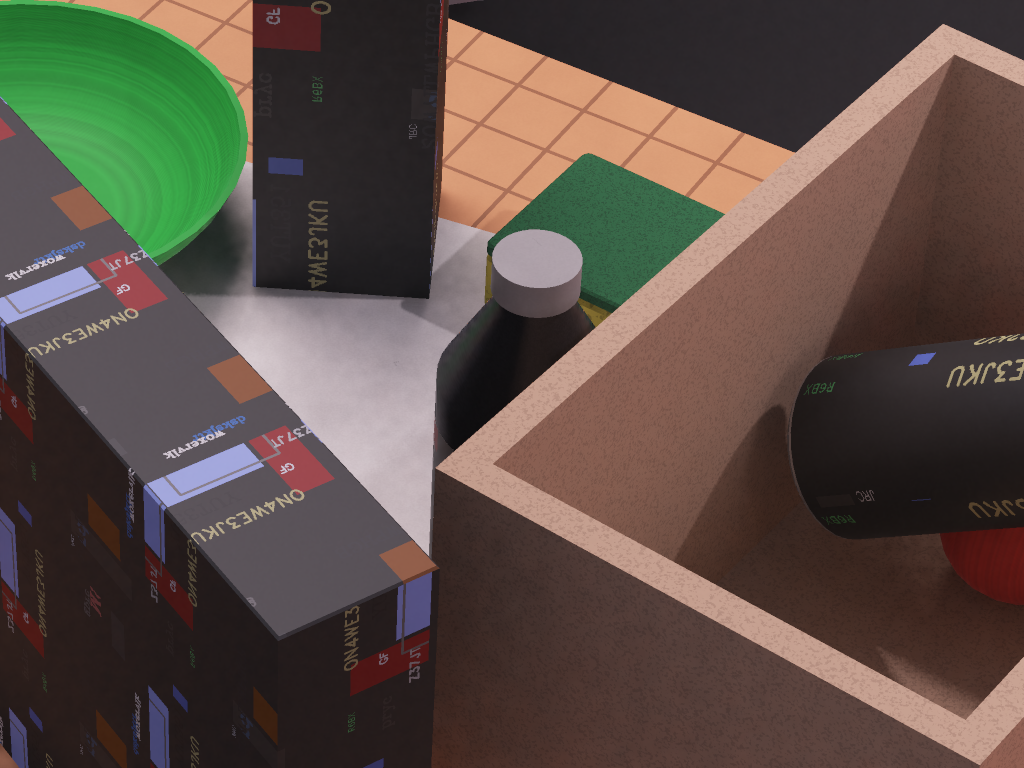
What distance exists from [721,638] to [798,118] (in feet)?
4.829

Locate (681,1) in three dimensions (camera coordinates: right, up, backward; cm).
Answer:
(11.6, 26.3, -274.1)

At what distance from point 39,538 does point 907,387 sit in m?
0.305

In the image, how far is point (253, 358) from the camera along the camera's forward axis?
1536 millimetres

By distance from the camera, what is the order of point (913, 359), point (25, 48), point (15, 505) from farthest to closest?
point (25, 48) > point (913, 359) > point (15, 505)

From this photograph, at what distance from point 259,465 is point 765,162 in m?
0.500

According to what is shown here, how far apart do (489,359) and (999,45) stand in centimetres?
144.7

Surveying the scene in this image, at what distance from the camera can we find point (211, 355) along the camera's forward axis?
1.224 m

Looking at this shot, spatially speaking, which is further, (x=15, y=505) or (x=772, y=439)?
(x=772, y=439)

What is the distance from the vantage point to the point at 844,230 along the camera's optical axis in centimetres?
140.5

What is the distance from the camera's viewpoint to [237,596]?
1150 millimetres

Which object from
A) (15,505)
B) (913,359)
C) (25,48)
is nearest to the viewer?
(15,505)

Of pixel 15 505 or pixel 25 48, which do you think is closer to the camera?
pixel 15 505

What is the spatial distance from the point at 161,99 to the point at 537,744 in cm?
42.9

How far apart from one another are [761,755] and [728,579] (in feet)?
0.767

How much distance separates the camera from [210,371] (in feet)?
3.999

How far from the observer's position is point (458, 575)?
127.0cm

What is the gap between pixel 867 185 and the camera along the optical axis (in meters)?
1.404

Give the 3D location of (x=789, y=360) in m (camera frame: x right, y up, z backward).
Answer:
(0.098, 0.008, -1.416)

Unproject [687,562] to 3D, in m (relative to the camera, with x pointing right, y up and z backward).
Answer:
(0.062, -0.064, -1.419)

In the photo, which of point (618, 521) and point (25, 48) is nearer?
point (618, 521)

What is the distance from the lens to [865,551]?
4.814 ft

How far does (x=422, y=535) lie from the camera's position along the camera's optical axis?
1468 mm
